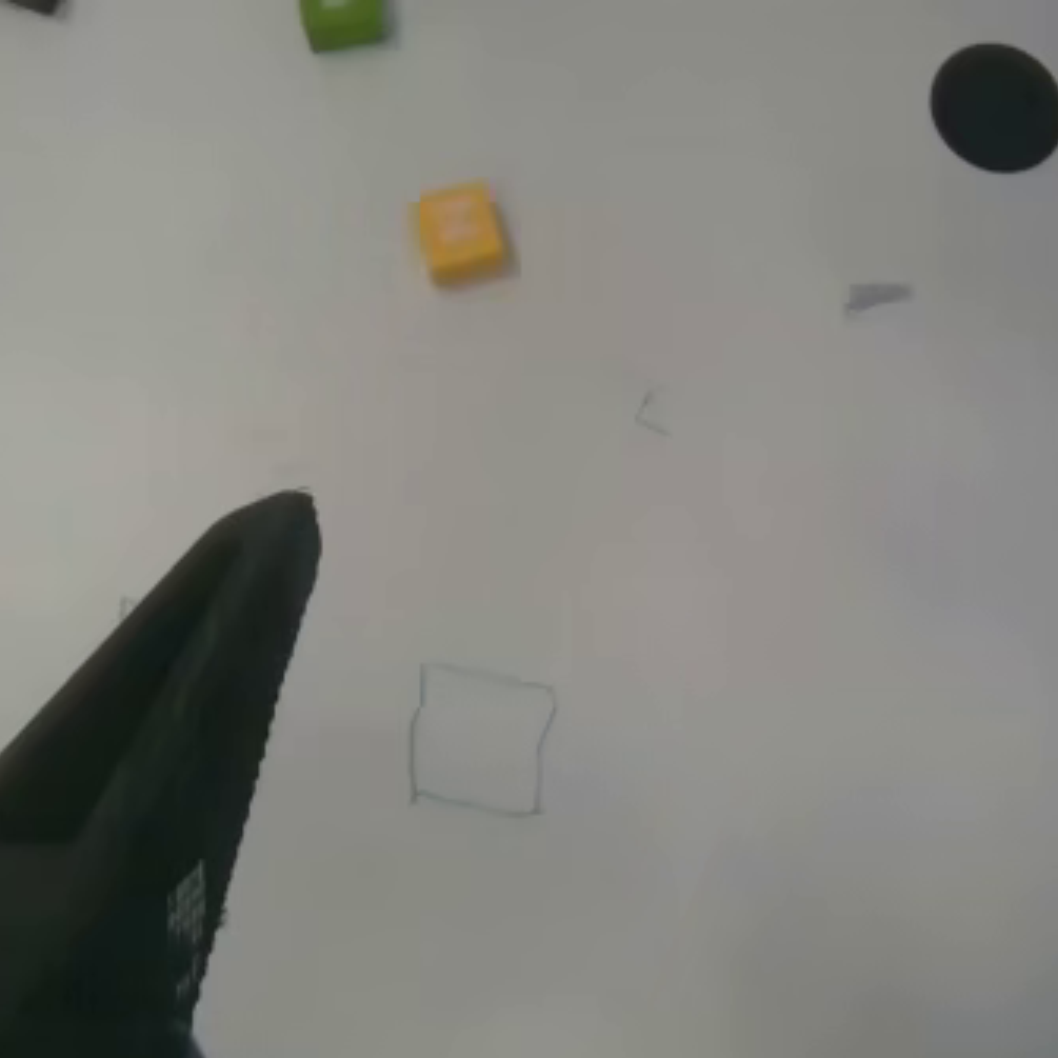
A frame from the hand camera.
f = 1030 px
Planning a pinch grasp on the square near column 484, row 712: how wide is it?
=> 4.8 cm wide.
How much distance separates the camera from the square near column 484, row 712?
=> Somewhere near 37.6 cm.
